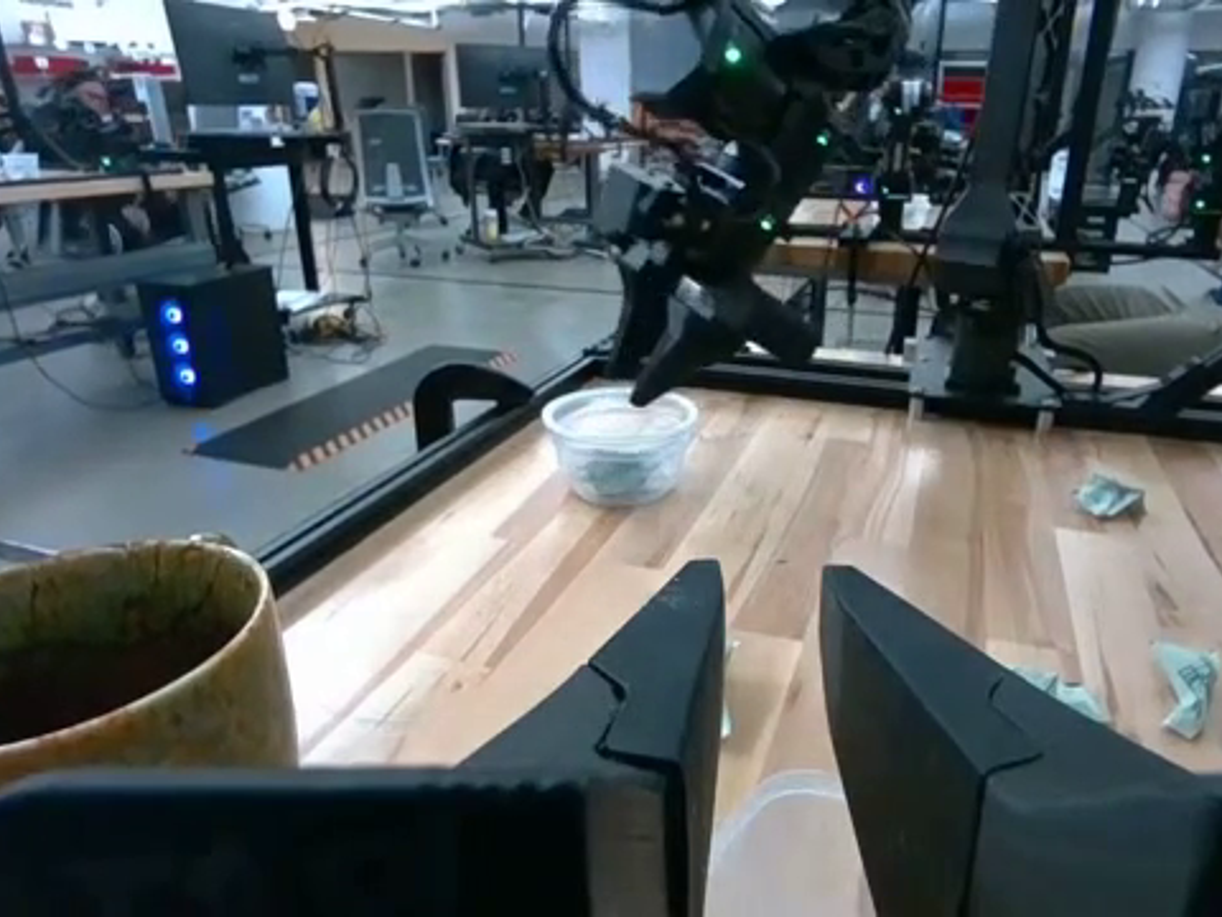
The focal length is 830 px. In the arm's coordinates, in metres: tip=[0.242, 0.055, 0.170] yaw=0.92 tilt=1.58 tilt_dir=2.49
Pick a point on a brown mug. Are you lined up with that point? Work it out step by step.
Brown mug: at (92, 661)
Where the gripper would land if lowered vertically: below the image
Error right in the image ≈ -0.200 m
Error up in the image ≈ 0.122 m
Image right, in the arm's axes = (cos(yaw), sin(yaw)) = (cos(0.92), sin(0.92)) = (0.606, 0.796)
Image up, in the arm's axes = (-sin(yaw), cos(yaw)) = (-0.796, 0.606)
Move = error right × image right + error up × image up = -0.200 × (0.606, 0.796) + 0.122 × (-0.796, 0.606) = (-0.218, -0.085) m
Target = tip + move = (0.242, 0.055) + (-0.218, -0.085) = (0.024, -0.030) m
Distance to move = √((-0.218)² + (-0.085)²) = 0.234 m
Lined up (within 0.02 m)? 0.234 ≥ 0.02, so no
